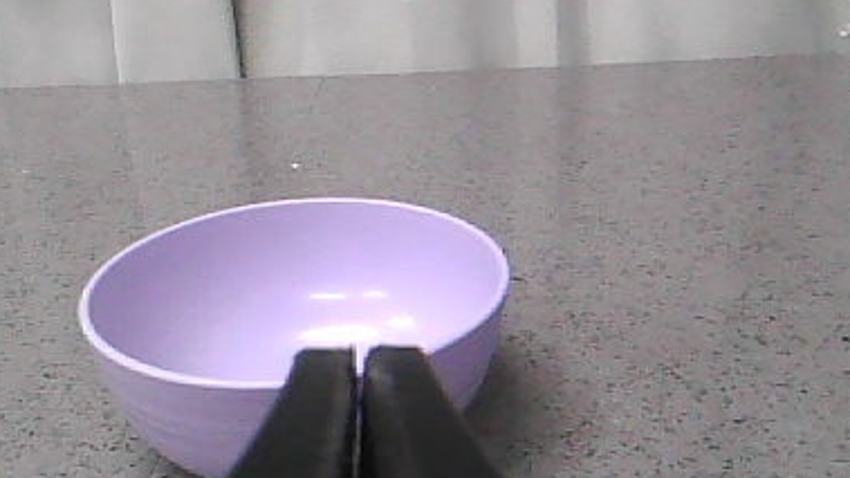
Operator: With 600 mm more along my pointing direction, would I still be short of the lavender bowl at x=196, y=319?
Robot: Nope.
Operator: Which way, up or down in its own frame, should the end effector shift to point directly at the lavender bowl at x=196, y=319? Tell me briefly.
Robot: The gripper should go down.
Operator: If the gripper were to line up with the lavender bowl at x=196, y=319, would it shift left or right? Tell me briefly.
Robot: left
